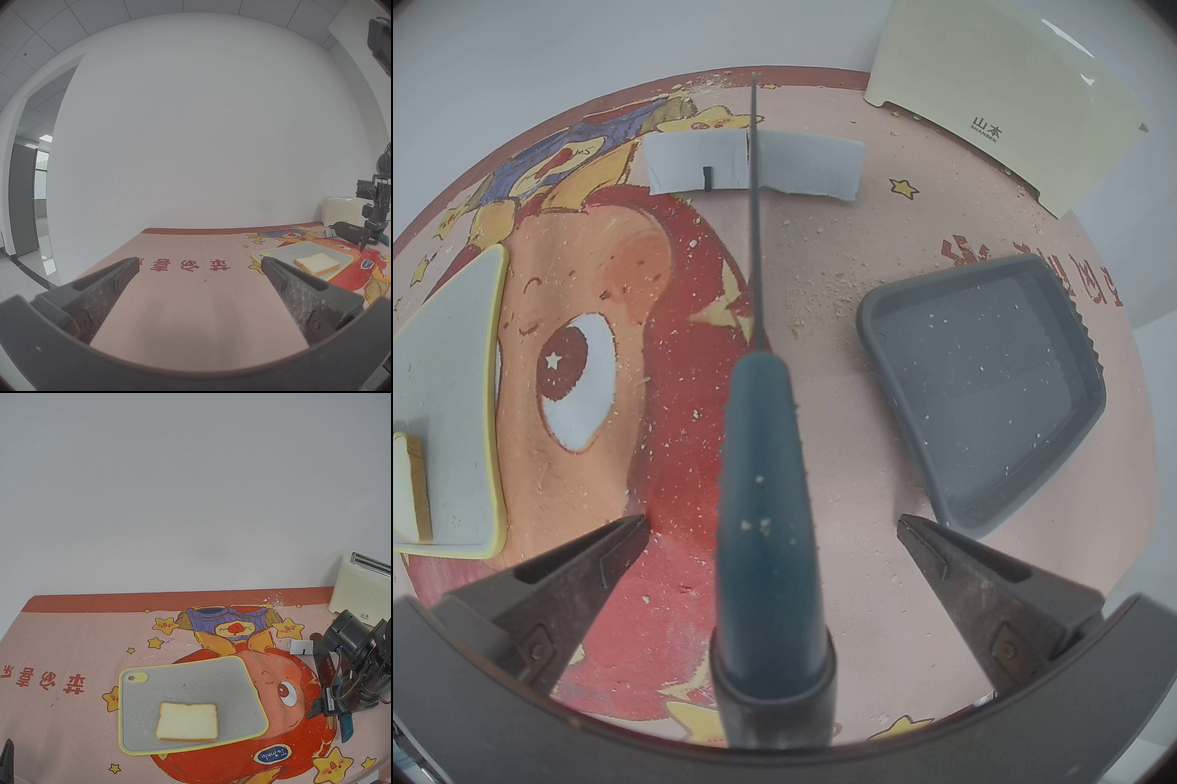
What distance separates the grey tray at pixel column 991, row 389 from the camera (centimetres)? 10.5 cm
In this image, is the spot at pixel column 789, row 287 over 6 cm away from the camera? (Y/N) Y
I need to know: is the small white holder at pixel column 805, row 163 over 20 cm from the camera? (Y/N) N
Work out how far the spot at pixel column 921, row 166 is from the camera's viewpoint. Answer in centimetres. 14.3 cm
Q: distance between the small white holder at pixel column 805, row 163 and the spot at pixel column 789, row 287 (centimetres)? 7.0 cm
